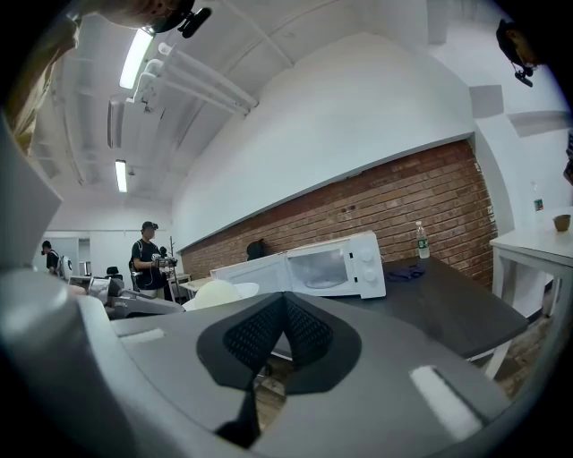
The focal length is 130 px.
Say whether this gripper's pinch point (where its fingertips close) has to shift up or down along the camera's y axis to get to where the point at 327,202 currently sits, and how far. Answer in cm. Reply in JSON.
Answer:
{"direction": "up", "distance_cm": 25.5}

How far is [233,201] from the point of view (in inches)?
62.38

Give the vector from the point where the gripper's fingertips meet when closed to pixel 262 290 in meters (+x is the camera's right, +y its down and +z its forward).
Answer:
(-0.097, 0.216, 0.434)

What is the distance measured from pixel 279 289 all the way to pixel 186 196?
3.280m

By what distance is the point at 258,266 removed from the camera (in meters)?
0.555

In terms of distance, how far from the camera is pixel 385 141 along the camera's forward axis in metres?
0.694

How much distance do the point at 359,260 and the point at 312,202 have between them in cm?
76.1

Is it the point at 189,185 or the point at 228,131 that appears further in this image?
the point at 189,185

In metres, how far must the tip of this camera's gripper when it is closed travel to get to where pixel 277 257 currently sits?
0.546

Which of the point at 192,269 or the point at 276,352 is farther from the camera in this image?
the point at 192,269

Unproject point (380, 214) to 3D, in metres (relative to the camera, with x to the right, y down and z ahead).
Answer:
(0.668, -0.092, 0.850)

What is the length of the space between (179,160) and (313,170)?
3030mm

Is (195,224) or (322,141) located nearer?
(322,141)

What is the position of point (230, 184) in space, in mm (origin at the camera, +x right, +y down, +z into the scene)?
(-726, -546, 1622)

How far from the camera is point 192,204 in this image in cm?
241.5

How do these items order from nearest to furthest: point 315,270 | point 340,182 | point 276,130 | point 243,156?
point 315,270 → point 340,182 → point 276,130 → point 243,156

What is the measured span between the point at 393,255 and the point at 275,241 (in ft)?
3.434

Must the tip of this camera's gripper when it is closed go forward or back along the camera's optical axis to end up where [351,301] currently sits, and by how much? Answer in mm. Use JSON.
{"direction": "forward", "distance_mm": 376}

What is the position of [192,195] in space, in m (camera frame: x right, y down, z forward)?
(-1.999, -0.669, 2.470)

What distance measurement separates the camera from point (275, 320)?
91 millimetres

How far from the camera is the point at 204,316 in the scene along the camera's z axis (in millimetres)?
63

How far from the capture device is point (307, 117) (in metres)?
1.004

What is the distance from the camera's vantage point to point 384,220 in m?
0.835

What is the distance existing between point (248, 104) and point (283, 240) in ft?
6.000

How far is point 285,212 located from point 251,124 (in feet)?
4.006

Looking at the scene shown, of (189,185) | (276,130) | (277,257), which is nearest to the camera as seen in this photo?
(277,257)

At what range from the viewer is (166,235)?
3359mm
